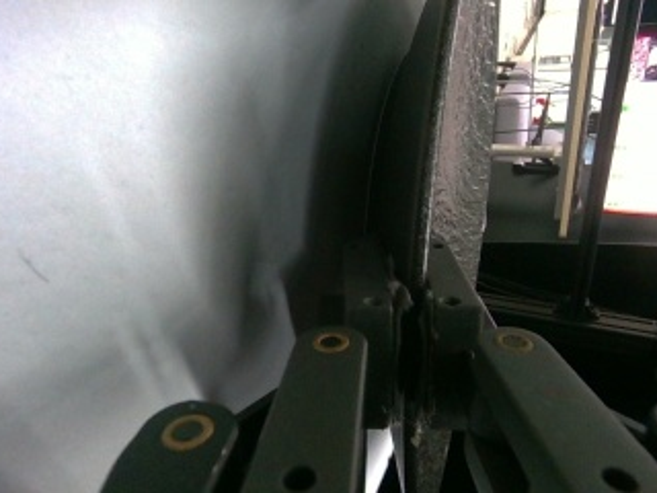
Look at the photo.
What's the camera's distance to the spot at column 40, row 62? Use cm.
=> 5.6
Check which of the spot at column 376, row 317 and the spot at column 651, row 298 is farther from the camera.
=> spot at column 651, row 298
Based on this photo, what's the distance between the spot at column 651, row 298 and the spot at column 40, row 62? Use cm.
=> 158.2
checking depth order, the spot at column 608, row 327 or the spot at column 140, row 144 nearer the camera?
=> spot at column 140, row 144
Find the distance between the spot at column 89, row 204 and the spot at column 376, row 317. Use cm.
=> 4.8
camera to the spot at column 136, row 311 distance pls
Use cm.
=> 7.5
How much distance separates the camera from the spot at column 89, row 204? Use cm.
=> 6.5
